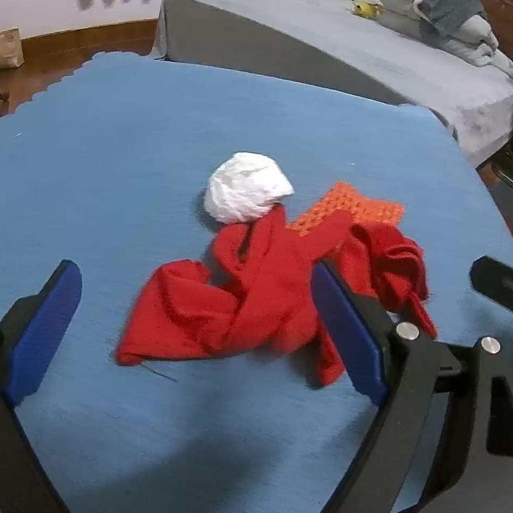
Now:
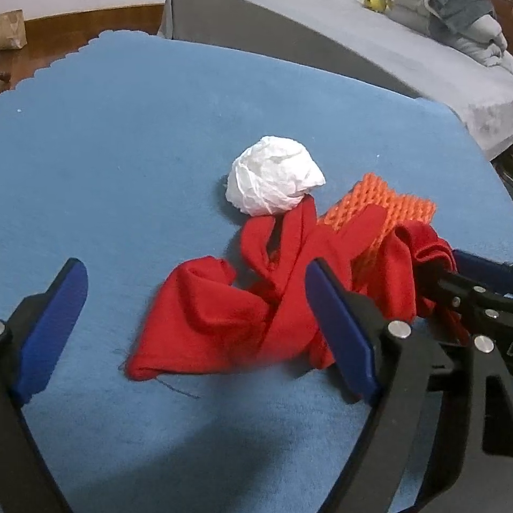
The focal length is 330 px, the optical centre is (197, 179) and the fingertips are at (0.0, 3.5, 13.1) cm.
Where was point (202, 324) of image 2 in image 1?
[178, 317]
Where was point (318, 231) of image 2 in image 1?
[286, 235]
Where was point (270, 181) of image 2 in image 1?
[241, 193]
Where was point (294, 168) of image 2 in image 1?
[262, 181]
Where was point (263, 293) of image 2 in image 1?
[233, 290]
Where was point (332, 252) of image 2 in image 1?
[296, 253]
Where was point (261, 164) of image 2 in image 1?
[232, 178]
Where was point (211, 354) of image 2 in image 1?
[187, 342]
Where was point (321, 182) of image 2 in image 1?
[288, 192]
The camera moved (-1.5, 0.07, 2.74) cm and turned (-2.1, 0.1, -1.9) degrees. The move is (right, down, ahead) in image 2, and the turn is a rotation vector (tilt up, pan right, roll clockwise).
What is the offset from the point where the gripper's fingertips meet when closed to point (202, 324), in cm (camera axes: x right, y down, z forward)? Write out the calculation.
Same point in image 1: (178, 317)
Lens distortion: small
Corrected for the turn = (178, 317) rotated by (2.1, -0.1, 1.9) degrees = (173, 302)
Shift in x = 173 - 202 = -29 px
Pixels from centre = 173 - 197 = -24 px
Depth = (focal length · move right - pixels from centre · move ahead) / shift = (330 · (-1.5) - (-24) · 2.74) / (-29) = (-495 - (-65.76)) / (-29) = -429.24 / (-29) = 14.8 cm
Right of the camera ≈ 0.3 cm
Down from the camera ≈ 7.0 cm
From the fingertips = (right, down, depth) - fingertips = (0.3, 7.0, 14.8) - (0.0, 3.5, 13.1) = (0.3, 3.5, 1.7) cm
Is that point where the fingertips would close? no
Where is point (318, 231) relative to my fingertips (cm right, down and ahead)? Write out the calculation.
Same point in image 1: (286, 235)
Lens distortion: too large to triangulate
Depth by eye ≈ 17.5 cm
Right of the camera ≈ 6.8 cm
Down from the camera ≈ 2.9 cm
From the fingertips = (right, down, depth) - fingertips = (6.8, 2.9, 17.5) - (0.0, 3.5, 13.1) = (6.8, -0.6, 4.4) cm
Is that point where the fingertips would close? no
